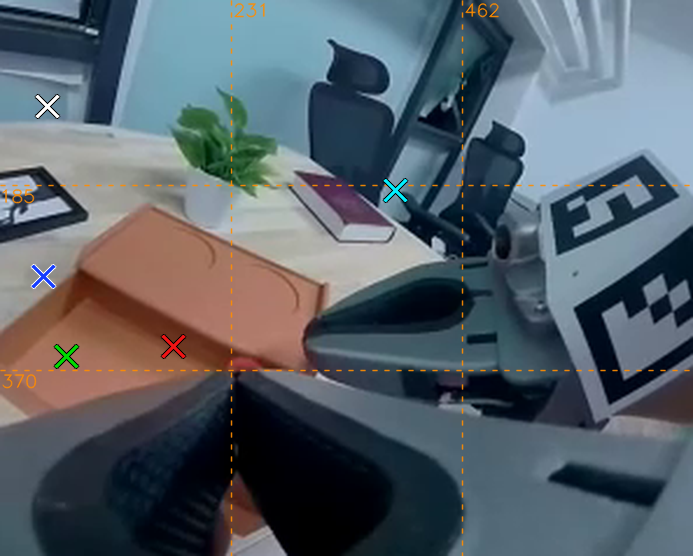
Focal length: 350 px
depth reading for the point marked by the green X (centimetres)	25.5
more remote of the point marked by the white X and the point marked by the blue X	point marked by the white X
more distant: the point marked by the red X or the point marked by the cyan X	point marked by the cyan X
